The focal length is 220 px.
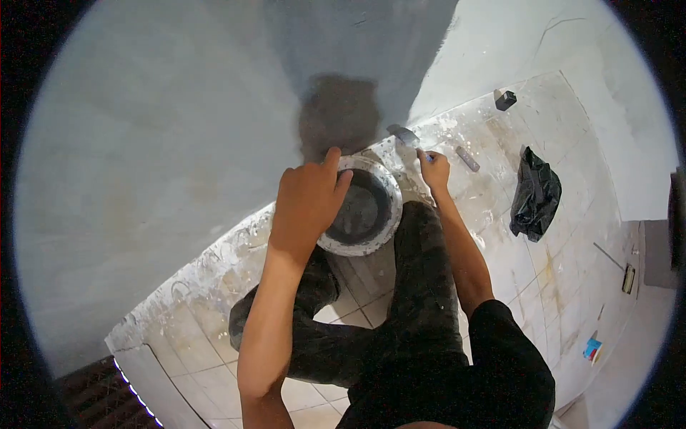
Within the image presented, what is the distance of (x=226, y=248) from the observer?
81.7 centimetres

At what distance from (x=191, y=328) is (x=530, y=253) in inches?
64.69

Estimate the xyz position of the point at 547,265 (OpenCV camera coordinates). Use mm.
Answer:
(970, 216, 723)

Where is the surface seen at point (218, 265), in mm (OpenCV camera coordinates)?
(-556, 187, 809)

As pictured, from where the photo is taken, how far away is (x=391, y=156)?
31.53 inches

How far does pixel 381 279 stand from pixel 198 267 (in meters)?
0.799

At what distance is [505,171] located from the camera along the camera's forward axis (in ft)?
2.513

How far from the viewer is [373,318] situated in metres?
0.771

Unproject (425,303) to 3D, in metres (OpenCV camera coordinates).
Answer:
(0.188, 0.200, 0.490)

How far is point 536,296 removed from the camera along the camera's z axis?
724 millimetres

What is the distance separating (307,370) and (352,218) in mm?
554

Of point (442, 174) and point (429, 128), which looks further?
point (429, 128)

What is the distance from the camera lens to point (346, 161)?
62.6 cm

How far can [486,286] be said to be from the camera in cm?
35.9

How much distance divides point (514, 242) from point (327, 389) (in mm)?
1049

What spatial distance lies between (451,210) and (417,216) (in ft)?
0.446

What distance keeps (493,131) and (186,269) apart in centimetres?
152.6

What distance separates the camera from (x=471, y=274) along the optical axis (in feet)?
1.244

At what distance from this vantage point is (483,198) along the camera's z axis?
76.8cm
